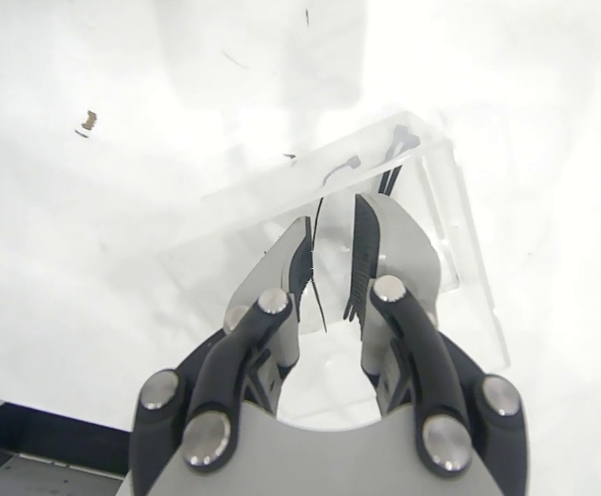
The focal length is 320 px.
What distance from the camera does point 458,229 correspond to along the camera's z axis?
13.1cm

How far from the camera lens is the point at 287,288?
9.3 centimetres

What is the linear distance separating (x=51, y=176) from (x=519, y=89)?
0.601ft

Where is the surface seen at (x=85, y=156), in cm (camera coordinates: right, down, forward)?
(-8.4, -3.7, 13.0)

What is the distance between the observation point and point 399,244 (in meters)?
0.09

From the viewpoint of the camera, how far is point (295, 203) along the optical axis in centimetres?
13.2

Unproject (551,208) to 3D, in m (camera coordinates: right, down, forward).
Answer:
(0.106, -0.017, 0.121)

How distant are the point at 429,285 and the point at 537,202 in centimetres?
7.6

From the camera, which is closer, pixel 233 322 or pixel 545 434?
pixel 233 322

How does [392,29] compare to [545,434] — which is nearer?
[392,29]

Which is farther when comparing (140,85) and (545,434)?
(545,434)

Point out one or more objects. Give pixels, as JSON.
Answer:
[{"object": "clear box", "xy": [465, 208]}]

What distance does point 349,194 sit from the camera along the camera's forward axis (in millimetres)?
127

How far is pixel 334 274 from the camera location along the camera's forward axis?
0.492 feet

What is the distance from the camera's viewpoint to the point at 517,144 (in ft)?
0.36

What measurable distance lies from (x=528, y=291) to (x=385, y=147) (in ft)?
0.34

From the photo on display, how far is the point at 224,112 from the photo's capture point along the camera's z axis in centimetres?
11.4

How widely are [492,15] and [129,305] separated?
0.20 meters
